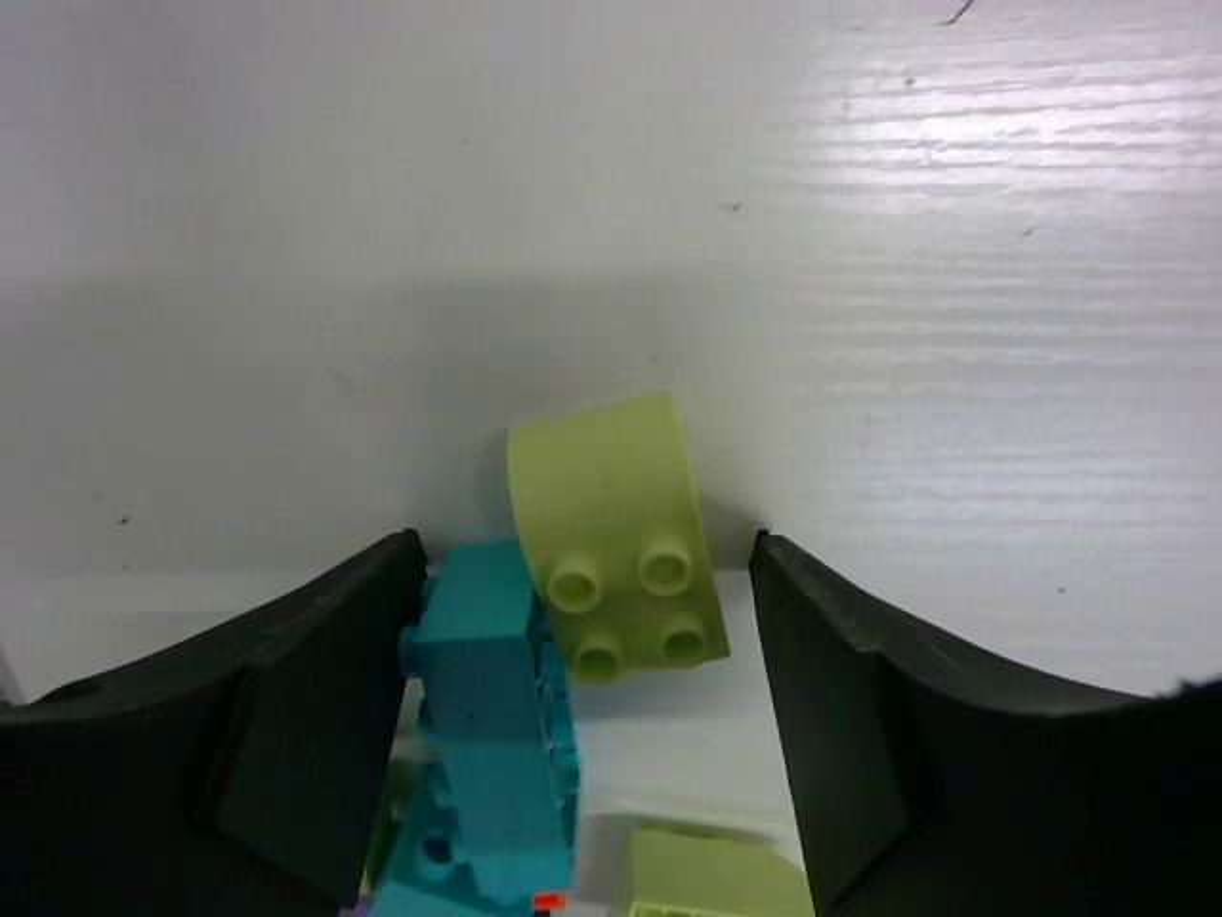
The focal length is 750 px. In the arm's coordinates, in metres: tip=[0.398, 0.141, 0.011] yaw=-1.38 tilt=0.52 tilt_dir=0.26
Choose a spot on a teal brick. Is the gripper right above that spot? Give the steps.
Teal brick: pixel (487, 726)
Going straight down, the gripper lands at: (584, 552)
Offset right in the image ≈ -0.013 m
Offset up in the image ≈ -0.017 m
Image right, in the arm's axes = (cos(yaw), sin(yaw)) = (cos(-1.38), sin(-1.38)) = (0.190, -0.982)
Image up, in the arm's axes = (-sin(yaw), cos(yaw)) = (0.982, 0.190)
Move = offset right · image right + offset up · image up = -0.013 · (0.190, -0.982) + (-0.017) · (0.982, 0.190) = (-0.019, 0.010) m
New position = tip + move = (0.398, 0.141) + (-0.019, 0.010) = (0.379, 0.151) m
Length of the move = √((-0.019)² + 0.010²) = 0.021 m
Lined up (within 0.02 m)? 0.021 ≥ 0.02, so no
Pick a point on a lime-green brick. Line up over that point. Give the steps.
Lime-green brick: pixel (615, 545)
Going straight down, the gripper lands at: (584, 552)
Offset right in the image ≈ 0.008 m
Offset up in the image ≈ 0.014 m
Image right, in the arm's axes = (cos(yaw), sin(yaw)) = (cos(-1.38), sin(-1.38)) = (0.190, -0.982)
Image up, in the arm's axes = (-sin(yaw), cos(yaw)) = (0.982, 0.190)
Move = offset right · image right + offset up · image up = 0.008 · (0.190, -0.982) + 0.014 · (0.982, 0.190) = (0.015, -0.005) m
New position = tip + move = (0.398, 0.141) + (0.015, -0.005) = (0.413, 0.136) m
Length of the move = √(0.015² + (-0.005)²) = 0.016 m
Lined up before the move (within 0.02 m)? 0.016 < 0.02, so yes
